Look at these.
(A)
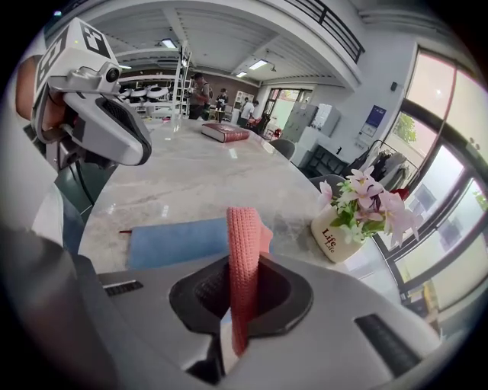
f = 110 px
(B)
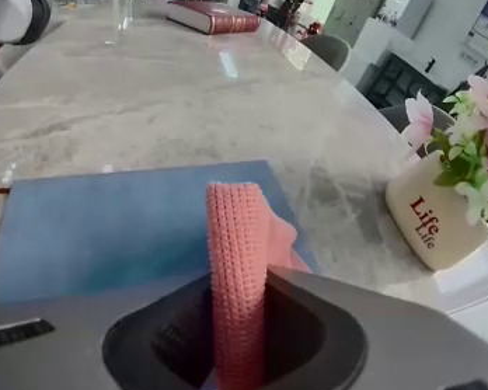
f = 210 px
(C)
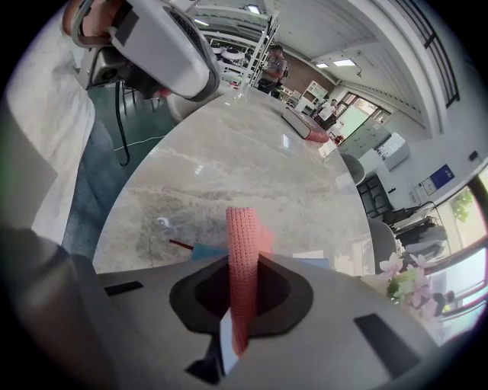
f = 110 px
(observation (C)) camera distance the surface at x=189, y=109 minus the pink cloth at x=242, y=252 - 1.1 feet
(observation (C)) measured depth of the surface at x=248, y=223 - 0.3 feet
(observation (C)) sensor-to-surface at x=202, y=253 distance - 0.3 feet
